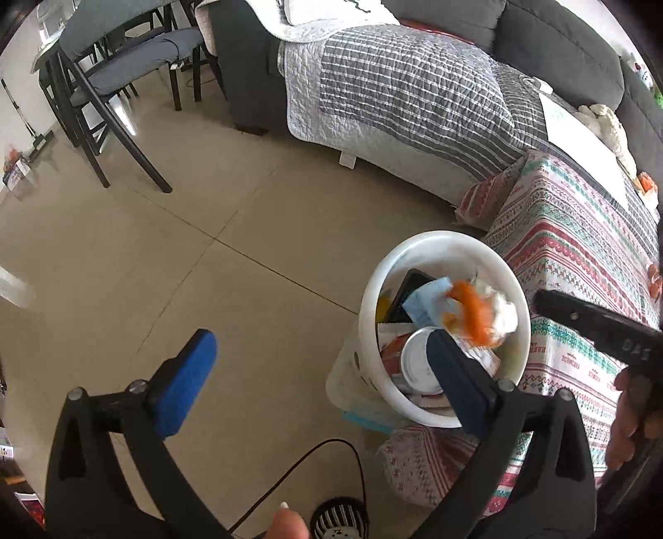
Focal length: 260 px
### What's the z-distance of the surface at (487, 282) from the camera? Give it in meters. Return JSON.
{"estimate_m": 0.236}

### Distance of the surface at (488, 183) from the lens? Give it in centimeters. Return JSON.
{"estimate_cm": 41.2}

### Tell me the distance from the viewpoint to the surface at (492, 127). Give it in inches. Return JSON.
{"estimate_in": 14.1}

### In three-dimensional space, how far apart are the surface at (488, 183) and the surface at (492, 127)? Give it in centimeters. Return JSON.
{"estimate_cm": 11.4}

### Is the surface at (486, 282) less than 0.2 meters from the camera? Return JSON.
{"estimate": false}

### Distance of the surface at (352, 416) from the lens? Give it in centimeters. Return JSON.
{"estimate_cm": 31.9}

